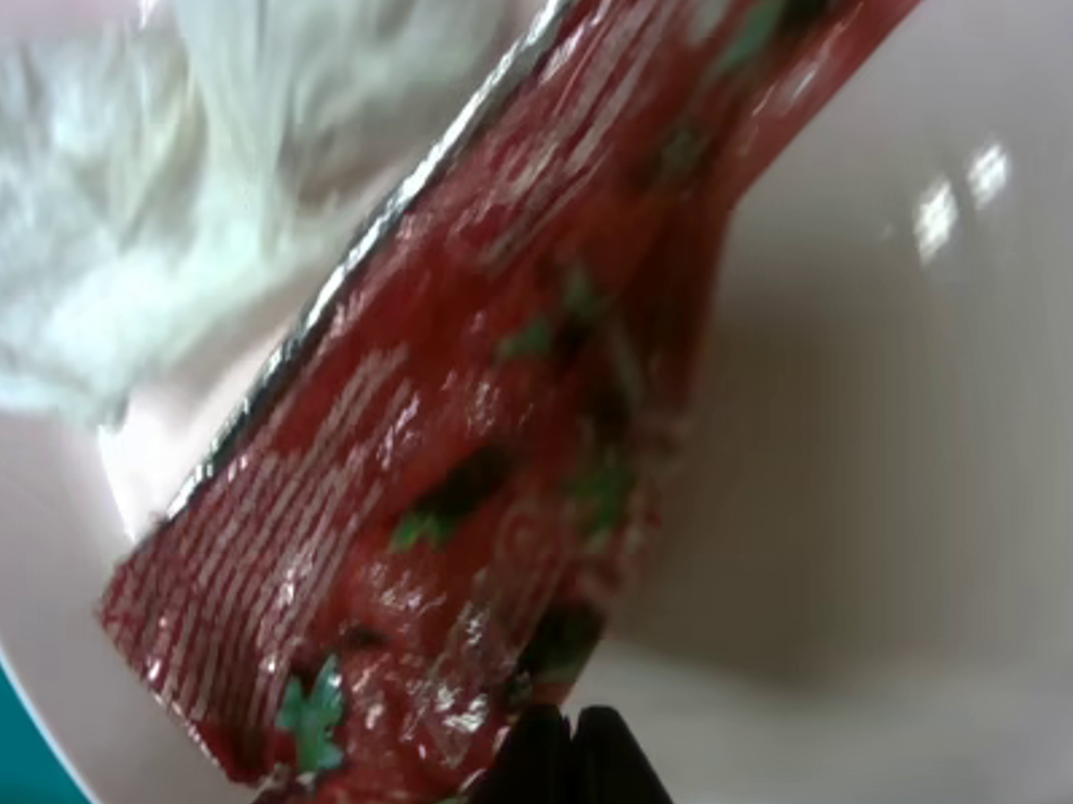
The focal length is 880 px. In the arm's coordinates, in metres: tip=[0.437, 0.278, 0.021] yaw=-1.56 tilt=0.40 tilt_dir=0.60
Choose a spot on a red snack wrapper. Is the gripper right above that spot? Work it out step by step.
Red snack wrapper: pixel (369, 587)
Going straight down, the gripper lands at: (601, 686)
Error right in the picture ≈ -0.022 m
Error up in the picture ≈ 0.017 m
Picture right, in the arm's axes = (cos(yaw), sin(yaw)) = (cos(-1.56), sin(-1.56)) = (0.011, -1.000)
Picture up, in the arm's axes = (-sin(yaw), cos(yaw)) = (1.000, 0.011)
Move = error right × picture right + error up × picture up = -0.022 × (0.011, -1.000) + 0.017 × (1.000, 0.011) = (0.017, 0.022) m
New position = tip + move = (0.437, 0.278) + (0.017, 0.022) = (0.454, 0.300) m
Length of the move = √(0.017² + 0.022²) = 0.028 m
Lined up (within 0.02 m)? 0.028 ≥ 0.02, so no
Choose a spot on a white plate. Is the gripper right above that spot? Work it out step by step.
White plate: pixel (1015, 668)
Going straight down, the gripper lands at: (601, 686)
Error right in the picture ≈ 0.049 m
Error up in the picture ≈ 0.006 m
Picture right, in the arm's axes = (cos(yaw), sin(yaw)) = (cos(-1.56), sin(-1.56)) = (0.011, -1.000)
Picture up, in the arm's axes = (-sin(yaw), cos(yaw)) = (1.000, 0.011)
Move = error right × picture right + error up × picture up = 0.049 × (0.011, -1.000) + 0.006 × (1.000, 0.011) = (0.007, -0.049) m
New position = tip + move = (0.437, 0.278) + (0.007, -0.049) = (0.444, 0.229) m
Length of the move = √(0.007² + (-0.049)²) = 0.049 m
Lined up (within 0.02 m)? 0.049 ≥ 0.02, so no
